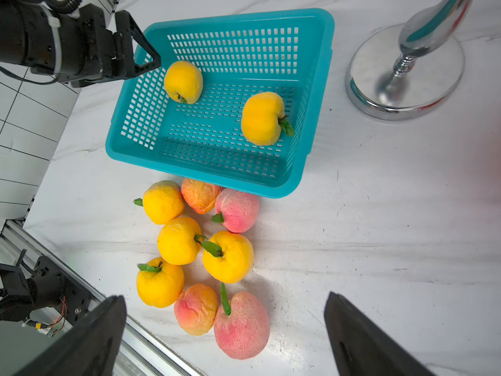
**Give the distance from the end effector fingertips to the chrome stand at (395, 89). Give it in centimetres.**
39.9

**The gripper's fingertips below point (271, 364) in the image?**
no

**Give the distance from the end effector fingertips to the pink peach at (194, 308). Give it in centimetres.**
25.3

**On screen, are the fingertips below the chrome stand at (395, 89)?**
yes

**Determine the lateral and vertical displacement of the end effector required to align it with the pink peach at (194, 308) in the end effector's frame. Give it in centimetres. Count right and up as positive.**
[-4.5, -20.4]

